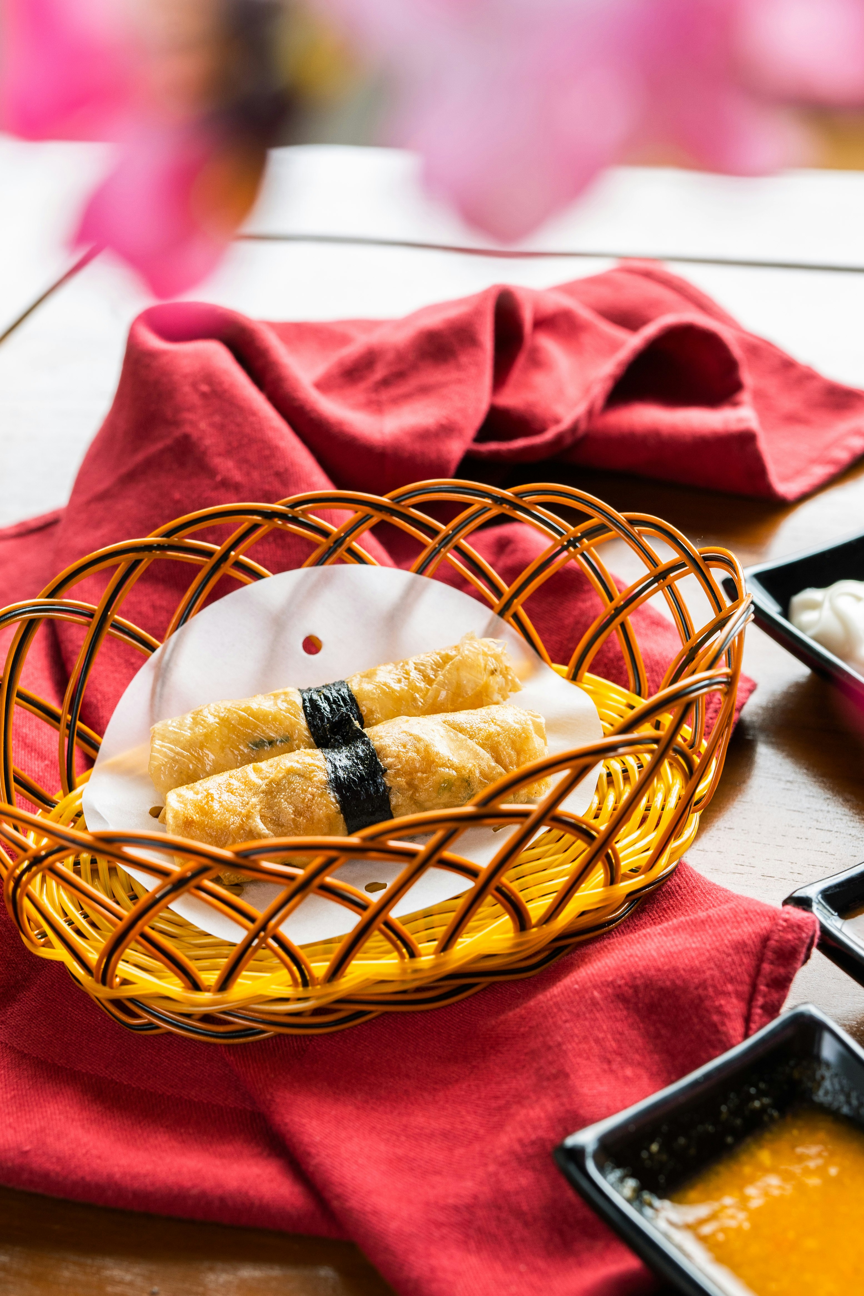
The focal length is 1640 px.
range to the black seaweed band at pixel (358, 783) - 49.6cm
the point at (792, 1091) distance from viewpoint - 40.1cm
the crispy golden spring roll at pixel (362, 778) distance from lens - 49.7cm
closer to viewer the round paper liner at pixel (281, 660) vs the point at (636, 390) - the round paper liner at pixel (281, 660)
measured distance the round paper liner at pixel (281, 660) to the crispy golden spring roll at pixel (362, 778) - 6.9cm
